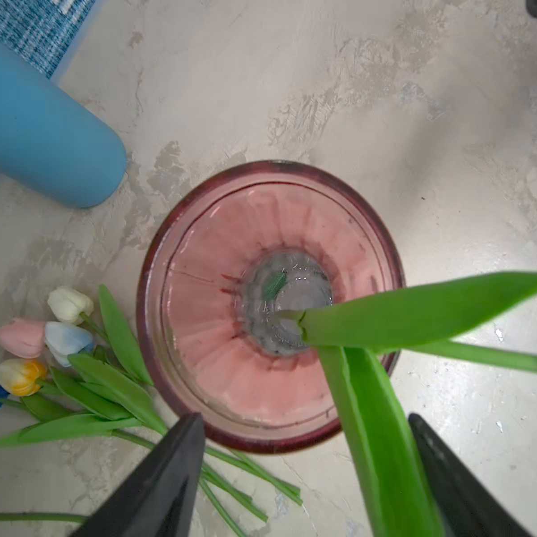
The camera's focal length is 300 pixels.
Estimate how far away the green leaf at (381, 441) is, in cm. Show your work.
Actual size: about 1.7 cm
Edge pixels: (350, 451), (412, 433)
Apparent size = sqrt((412 - 350)^2 + (451 - 433)^2) = 65 px
Distance from the camera = focal length * actual size / apparent size = 300 * 1.7 / 65 = 7.8 cm
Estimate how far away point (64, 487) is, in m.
0.31
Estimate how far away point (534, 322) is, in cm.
30.1
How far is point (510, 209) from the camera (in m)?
0.32
